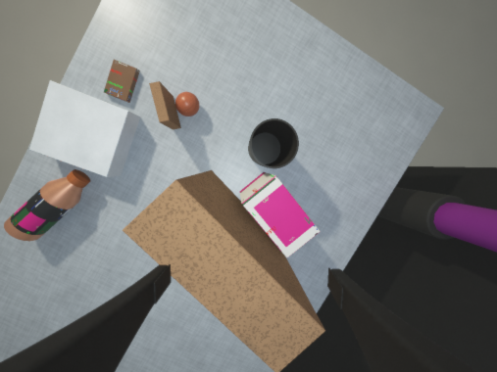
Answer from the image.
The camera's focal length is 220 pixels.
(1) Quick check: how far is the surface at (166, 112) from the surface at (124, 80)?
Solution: 4.8 inches
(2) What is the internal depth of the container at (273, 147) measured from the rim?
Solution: 3.9 inches
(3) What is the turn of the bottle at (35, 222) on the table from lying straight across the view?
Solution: 42°
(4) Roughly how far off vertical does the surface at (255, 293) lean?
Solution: 90°
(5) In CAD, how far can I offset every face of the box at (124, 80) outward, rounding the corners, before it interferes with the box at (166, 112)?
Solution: 2.1 inches
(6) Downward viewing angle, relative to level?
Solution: 83°
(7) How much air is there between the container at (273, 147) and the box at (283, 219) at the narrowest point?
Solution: 0.3 inches
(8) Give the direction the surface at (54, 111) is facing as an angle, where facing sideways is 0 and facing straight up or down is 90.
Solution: 90°
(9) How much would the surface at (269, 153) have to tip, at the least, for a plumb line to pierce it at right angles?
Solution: 0°
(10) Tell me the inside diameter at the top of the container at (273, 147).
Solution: 2.5 inches
